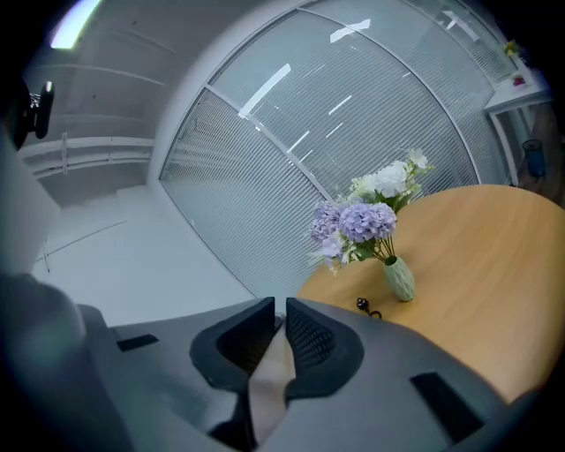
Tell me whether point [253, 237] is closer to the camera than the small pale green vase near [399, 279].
No
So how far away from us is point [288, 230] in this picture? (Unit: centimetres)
The depth is 88.8 centimetres.
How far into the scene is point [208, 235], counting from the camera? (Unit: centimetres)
It's about 108.9 centimetres away.
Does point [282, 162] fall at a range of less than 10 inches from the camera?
No
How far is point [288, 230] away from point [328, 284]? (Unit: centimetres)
About 45.4 centimetres, straight-line.
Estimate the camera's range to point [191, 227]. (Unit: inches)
The depth is 45.6 inches.
